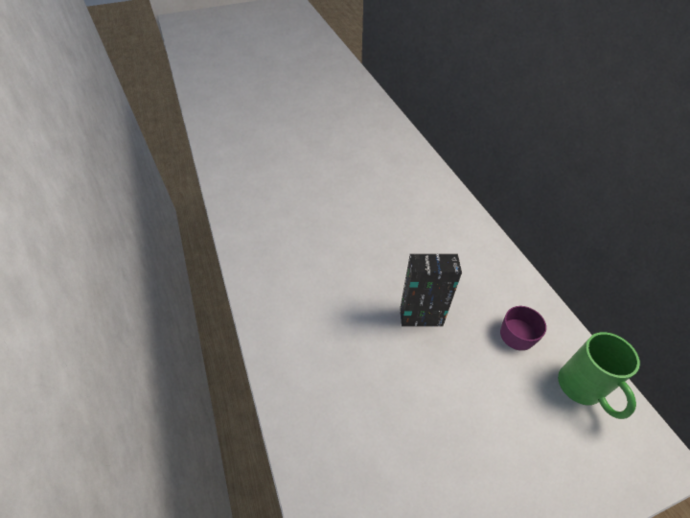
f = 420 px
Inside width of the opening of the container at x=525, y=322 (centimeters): 6
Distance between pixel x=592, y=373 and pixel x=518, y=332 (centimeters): 14
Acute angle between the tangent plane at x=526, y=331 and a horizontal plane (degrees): 1
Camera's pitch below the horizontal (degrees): 51
